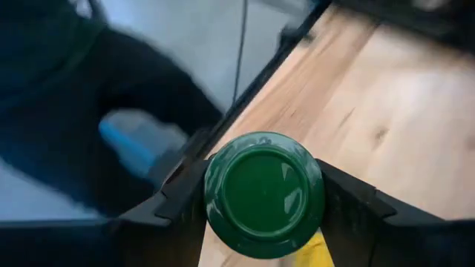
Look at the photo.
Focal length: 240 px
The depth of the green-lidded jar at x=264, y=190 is 3.1 inches.
